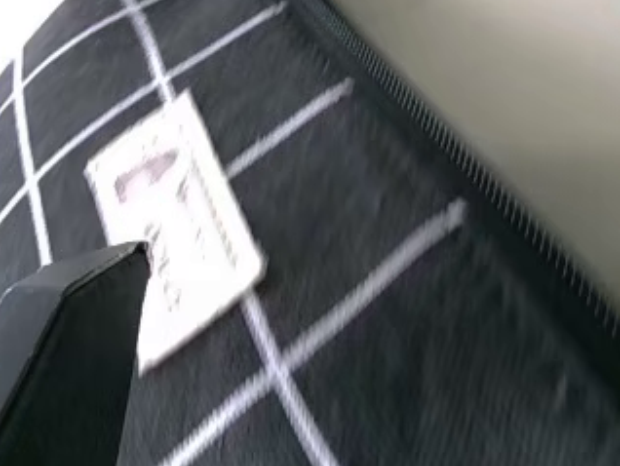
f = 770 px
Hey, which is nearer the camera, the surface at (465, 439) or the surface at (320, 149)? The surface at (465, 439)
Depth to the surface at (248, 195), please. About 13 centimeters
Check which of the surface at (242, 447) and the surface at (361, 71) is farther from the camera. The surface at (361, 71)
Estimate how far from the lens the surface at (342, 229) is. About 11 centimeters
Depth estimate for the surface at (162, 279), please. About 13 centimeters
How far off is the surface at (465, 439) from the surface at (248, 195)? About 5 centimeters
